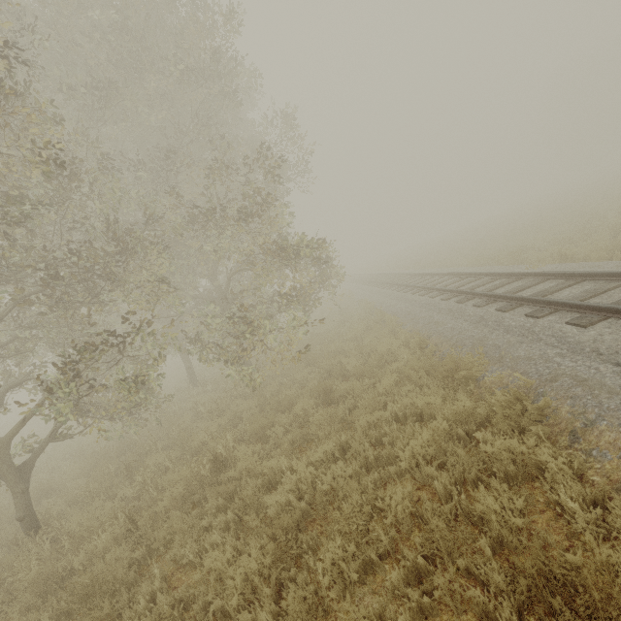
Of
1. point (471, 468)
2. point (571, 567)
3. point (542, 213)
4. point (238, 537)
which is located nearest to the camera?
point (571, 567)

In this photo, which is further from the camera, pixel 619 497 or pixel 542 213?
pixel 542 213

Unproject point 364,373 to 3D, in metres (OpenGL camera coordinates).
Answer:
(1.52, -1.76, -8.74)

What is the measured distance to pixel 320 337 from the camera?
14180mm

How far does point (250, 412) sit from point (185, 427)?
2.36m

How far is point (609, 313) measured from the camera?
210 inches

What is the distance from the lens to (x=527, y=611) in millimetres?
2691

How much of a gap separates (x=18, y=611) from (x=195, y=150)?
45.0 feet

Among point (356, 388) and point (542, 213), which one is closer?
point (356, 388)

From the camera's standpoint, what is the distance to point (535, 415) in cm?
435

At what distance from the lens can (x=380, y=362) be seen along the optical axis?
8.63 m

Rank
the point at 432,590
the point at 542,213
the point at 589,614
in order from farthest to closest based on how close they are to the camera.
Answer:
the point at 542,213
the point at 432,590
the point at 589,614

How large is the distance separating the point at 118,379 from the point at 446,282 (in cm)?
1254

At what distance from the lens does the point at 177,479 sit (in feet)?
20.2

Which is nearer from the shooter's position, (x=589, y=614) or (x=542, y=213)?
(x=589, y=614)

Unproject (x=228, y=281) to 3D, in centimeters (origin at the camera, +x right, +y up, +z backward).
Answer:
(-317, 111, -1202)

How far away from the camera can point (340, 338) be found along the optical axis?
1277 cm

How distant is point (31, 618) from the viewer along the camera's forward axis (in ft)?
14.6

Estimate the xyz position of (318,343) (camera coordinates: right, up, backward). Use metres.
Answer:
(0.37, -1.44, -13.79)

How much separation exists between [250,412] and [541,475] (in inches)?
260
